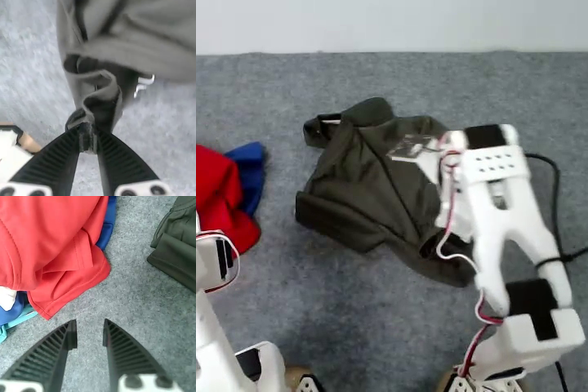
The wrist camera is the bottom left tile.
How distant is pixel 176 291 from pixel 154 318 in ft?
0.16

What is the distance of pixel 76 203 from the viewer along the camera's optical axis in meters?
0.17

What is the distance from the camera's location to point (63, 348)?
0.10 m

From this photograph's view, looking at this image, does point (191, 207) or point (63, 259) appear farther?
point (191, 207)

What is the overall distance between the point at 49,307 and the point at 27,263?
11.7 centimetres

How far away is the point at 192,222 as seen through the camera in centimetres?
26.9

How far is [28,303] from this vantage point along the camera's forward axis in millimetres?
259

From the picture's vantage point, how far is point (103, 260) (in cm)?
25.5

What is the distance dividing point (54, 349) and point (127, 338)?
42mm

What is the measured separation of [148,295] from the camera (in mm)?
268

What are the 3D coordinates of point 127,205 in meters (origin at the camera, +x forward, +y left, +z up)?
(0.282, -0.044, 0.133)

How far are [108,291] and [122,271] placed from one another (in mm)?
36

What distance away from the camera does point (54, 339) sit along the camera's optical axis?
107mm

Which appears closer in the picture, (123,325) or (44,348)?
(44,348)

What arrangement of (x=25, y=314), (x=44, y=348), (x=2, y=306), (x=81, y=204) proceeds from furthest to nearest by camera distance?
(x=25, y=314)
(x=2, y=306)
(x=81, y=204)
(x=44, y=348)

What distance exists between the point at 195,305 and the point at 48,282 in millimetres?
202

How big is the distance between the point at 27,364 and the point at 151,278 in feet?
0.73

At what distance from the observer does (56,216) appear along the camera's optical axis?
166 mm

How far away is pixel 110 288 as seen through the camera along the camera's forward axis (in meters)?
0.27

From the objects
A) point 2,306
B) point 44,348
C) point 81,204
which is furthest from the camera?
point 2,306

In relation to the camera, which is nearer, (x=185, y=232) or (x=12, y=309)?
(x=12, y=309)

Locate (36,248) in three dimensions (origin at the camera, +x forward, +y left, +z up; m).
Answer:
(0.157, 0.054, 0.039)

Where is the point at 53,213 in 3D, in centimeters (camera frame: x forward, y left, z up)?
(16.5, 4.0, 7.2)
